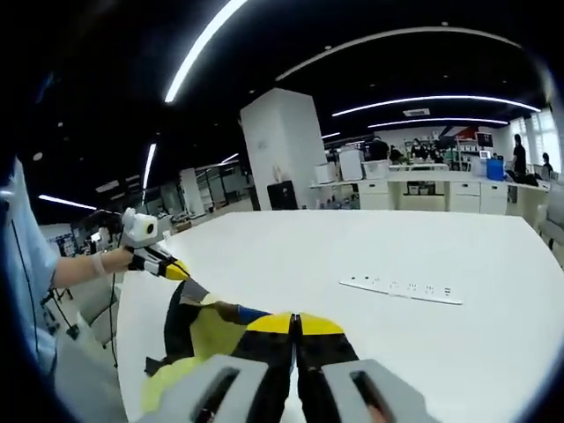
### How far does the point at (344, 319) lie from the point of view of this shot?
approximately 30.6 centimeters

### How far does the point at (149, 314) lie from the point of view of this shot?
approximately 38.8 centimeters

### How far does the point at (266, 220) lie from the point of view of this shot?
approximately 119.8 centimeters

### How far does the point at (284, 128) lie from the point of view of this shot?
approximately 255.6 centimeters

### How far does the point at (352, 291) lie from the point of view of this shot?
approximately 37.9 centimeters

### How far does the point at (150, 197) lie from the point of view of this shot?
approximately 466.9 centimeters

